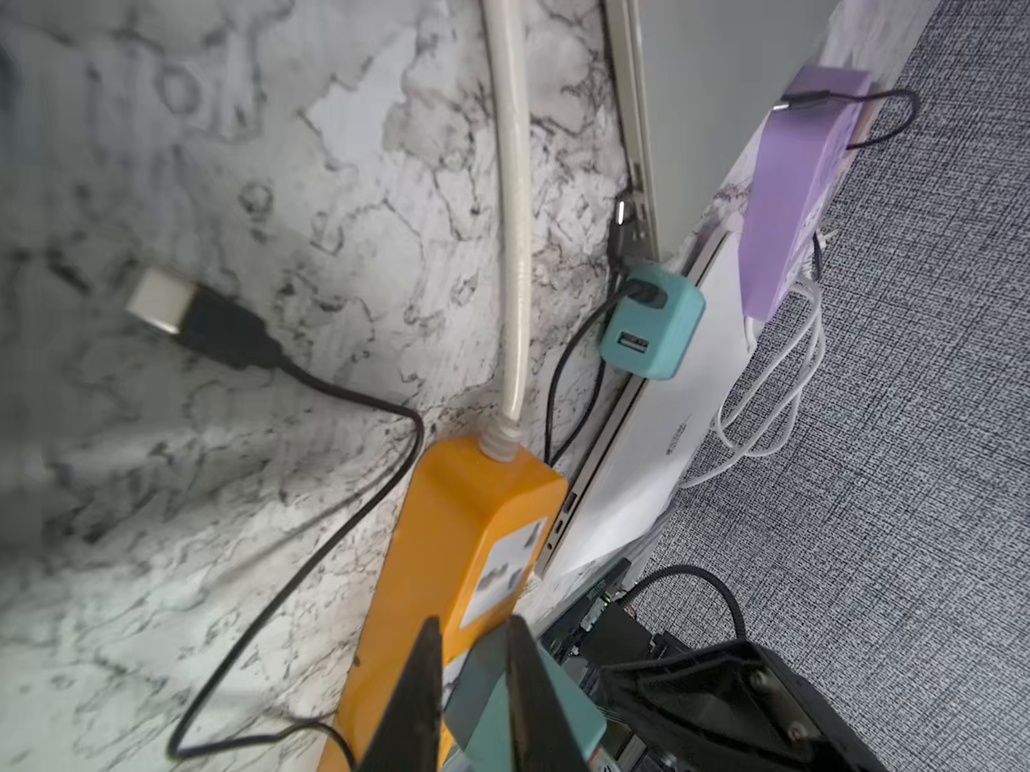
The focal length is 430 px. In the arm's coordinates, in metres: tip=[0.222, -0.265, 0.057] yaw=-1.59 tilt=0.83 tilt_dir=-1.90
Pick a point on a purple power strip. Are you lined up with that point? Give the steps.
Purple power strip: at (806, 137)
Where the gripper would land if lowered straight down: (356, 520)
Gap right in the picture ≈ 0.267 m
Gap up in the picture ≈ 0.052 m
Picture right, in the arm's axes = (cos(yaw), sin(yaw)) = (cos(-1.59), sin(-1.59)) = (-0.019, -1.000)
Picture up, in the arm's axes = (-sin(yaw), cos(yaw)) = (1.000, -0.019)
Move = gap right * picture right + gap up * picture up = 0.267 * (-0.019, -1.000) + 0.052 * (1.000, -0.019) = (0.047, -0.268) m
Target = tip + move = (0.222, -0.265) + (0.047, -0.268) = (0.269, -0.533) m
Distance to move = sqrt(0.047^2 + (-0.268)^2) = 0.272 m
Lined up (within 0.02 m)? 0.272 >= 0.02, so no
